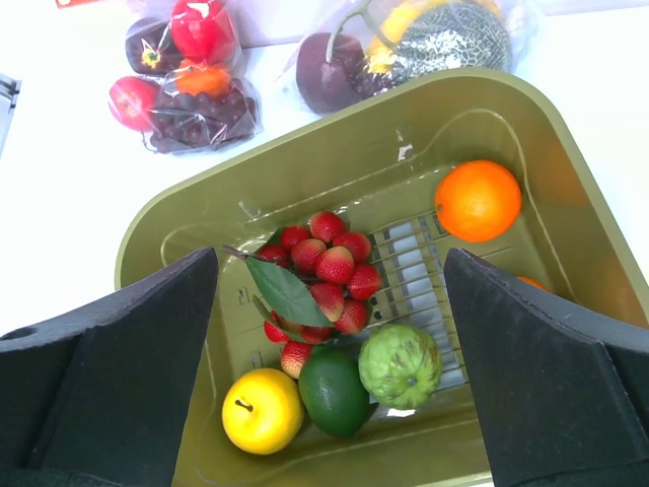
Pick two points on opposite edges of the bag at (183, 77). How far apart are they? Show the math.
Real size ≈ 14.3 cm
Opposite edges: (123, 77), (242, 77)
Size in the image = 242 − 123 = 119 px
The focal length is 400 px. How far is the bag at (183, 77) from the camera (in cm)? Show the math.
Depth = focal length × real size / size in the image = 400 × 14.3 / 119 = 48.1 cm
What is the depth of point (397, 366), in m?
0.307
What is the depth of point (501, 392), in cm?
10.4
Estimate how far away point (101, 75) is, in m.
0.651
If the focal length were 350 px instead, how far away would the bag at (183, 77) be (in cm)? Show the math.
Depth = focal length × real size / size in the image = 350 × 14.3 / 119 = 42.1 cm
